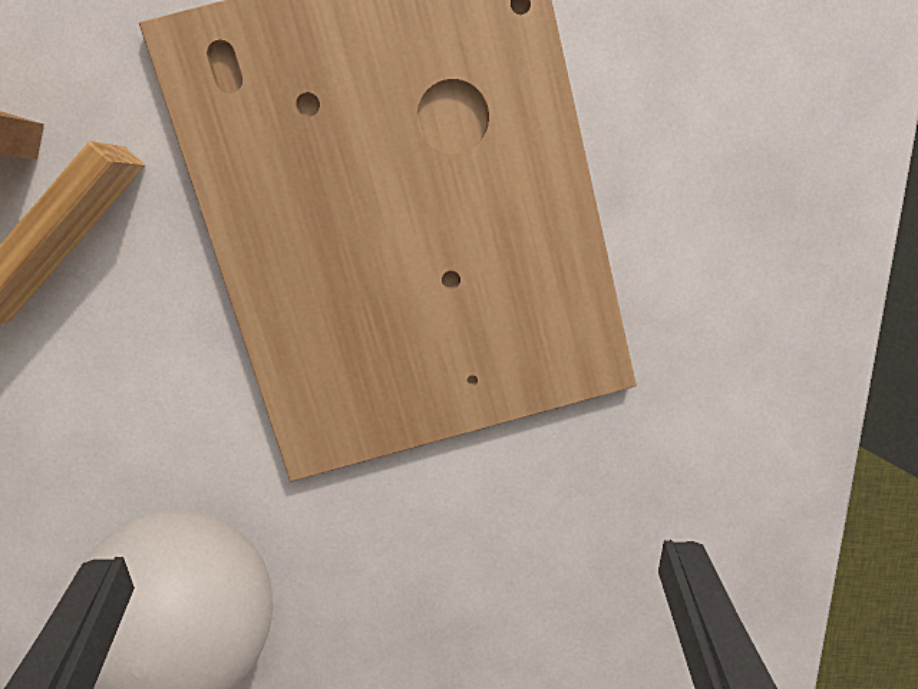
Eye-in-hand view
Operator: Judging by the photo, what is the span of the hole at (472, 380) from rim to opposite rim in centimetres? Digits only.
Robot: 0.4
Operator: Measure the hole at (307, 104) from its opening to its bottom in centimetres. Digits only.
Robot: 0.6
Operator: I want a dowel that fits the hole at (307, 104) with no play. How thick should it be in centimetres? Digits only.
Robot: 0.8
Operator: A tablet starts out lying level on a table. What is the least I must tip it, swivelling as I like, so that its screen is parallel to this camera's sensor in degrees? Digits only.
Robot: 12
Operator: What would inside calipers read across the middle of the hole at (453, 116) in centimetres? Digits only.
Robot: 2.5
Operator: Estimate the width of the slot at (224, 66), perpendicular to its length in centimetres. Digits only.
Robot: 0.9
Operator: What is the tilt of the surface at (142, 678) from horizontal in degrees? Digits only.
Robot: 7
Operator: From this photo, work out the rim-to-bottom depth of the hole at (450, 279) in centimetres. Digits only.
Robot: 0.6
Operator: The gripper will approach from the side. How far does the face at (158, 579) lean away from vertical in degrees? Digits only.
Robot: 40
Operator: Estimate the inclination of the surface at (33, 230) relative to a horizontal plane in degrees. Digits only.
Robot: 0
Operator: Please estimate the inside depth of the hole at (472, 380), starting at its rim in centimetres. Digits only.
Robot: 0.4
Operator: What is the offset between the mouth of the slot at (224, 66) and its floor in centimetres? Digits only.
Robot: 0.6
